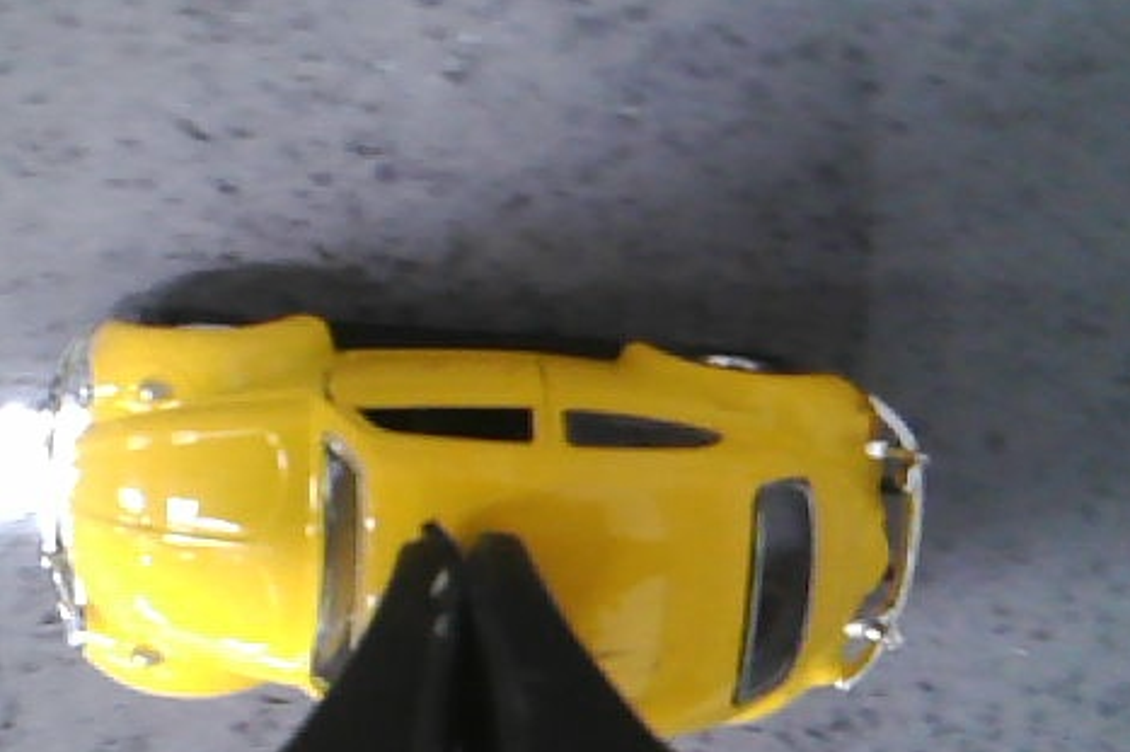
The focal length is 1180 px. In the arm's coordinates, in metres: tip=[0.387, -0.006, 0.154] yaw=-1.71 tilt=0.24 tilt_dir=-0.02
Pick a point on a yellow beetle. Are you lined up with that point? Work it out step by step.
Yellow beetle: at (712, 508)
Going straight down, the gripper lands at: (483, 488)
Error right in the picture: about 0.026 m
Error up in the picture: about 0.007 m
Picture right, in the arm's axes = (cos(yaw), sin(yaw)) = (cos(-1.71), sin(-1.71)) = (-0.139, -0.990)
Picture up, in the arm's axes = (-sin(yaw), cos(yaw)) = (0.990, -0.139)
Move = error right * picture right + error up * picture up = 0.026 * (-0.139, -0.990) + 0.007 * (0.990, -0.139) = (0.003, -0.027) m
Goal = tip + move = (0.387, -0.006) + (0.003, -0.027) = (0.390, -0.033) m
Distance to move = sqrt(0.003^2 + (-0.027)^2) = 0.027 m
Lined up (within 0.02 m)? 0.027 >= 0.02, so no
